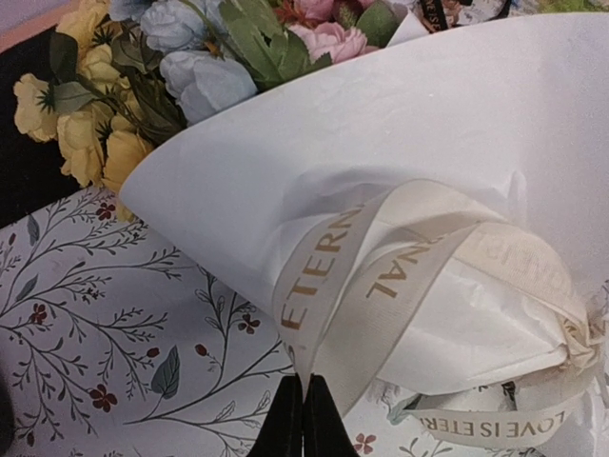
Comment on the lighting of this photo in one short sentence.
The lighting is soft and rather dim, with a slight purplish tint.
Depth reading at the point @ (400, 125)?
5.4 inches
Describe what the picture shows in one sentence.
A bouquet of yellow, blue and pink flowers in white wrapping, tied with a cream ribbon lettered in gold, lies on a white surface with a floral pattern, with dark gripper tips at the bottom edge.
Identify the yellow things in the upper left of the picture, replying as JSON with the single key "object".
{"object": "yellow flowers"}
